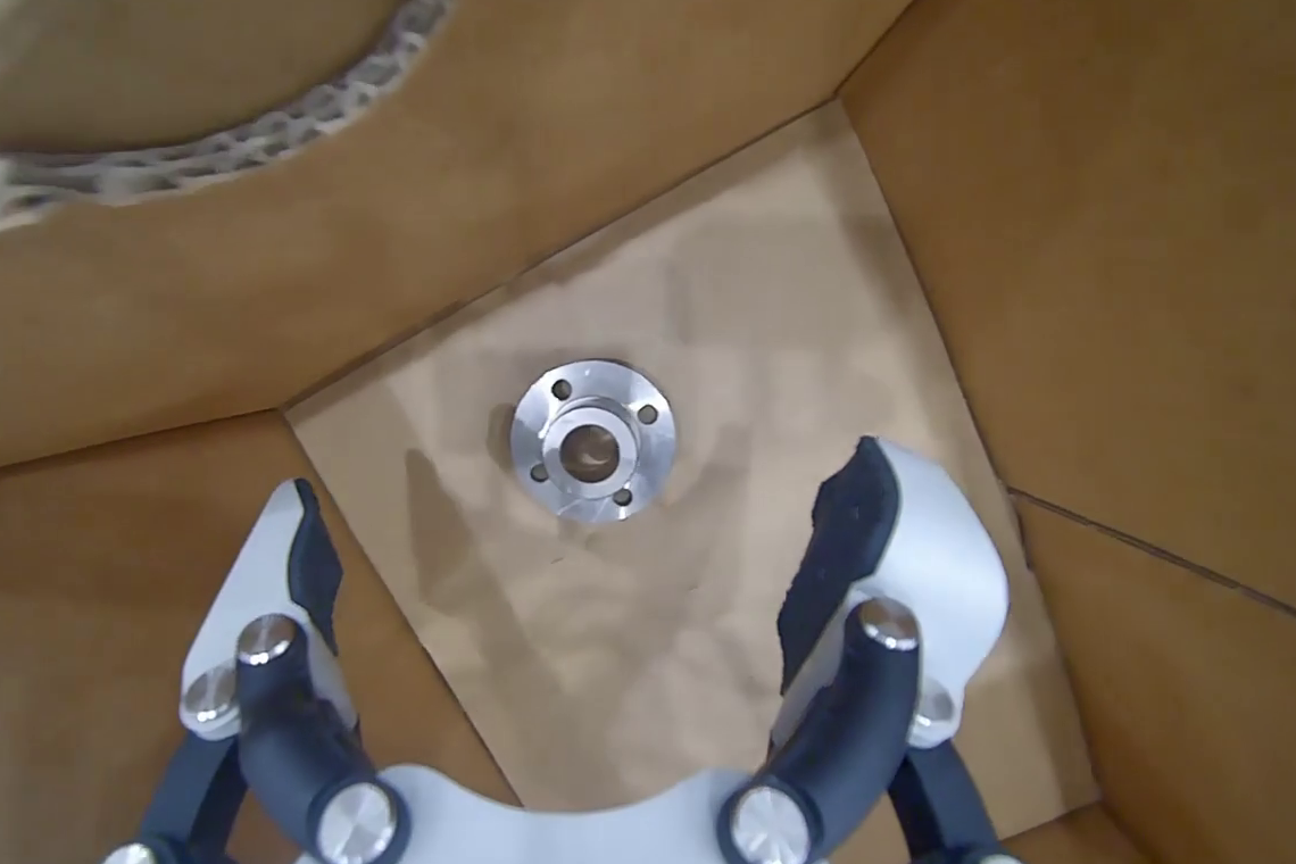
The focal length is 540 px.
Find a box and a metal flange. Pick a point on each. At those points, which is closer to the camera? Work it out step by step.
Box: pixel (1127, 216), depth ≈ 9.9 cm
Metal flange: pixel (592, 455), depth ≈ 18.4 cm
Compare the depths: 9.9 < 18.4
Closer: box
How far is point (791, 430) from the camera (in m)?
0.184
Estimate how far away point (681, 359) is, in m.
0.183
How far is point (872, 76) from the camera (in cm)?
14.5
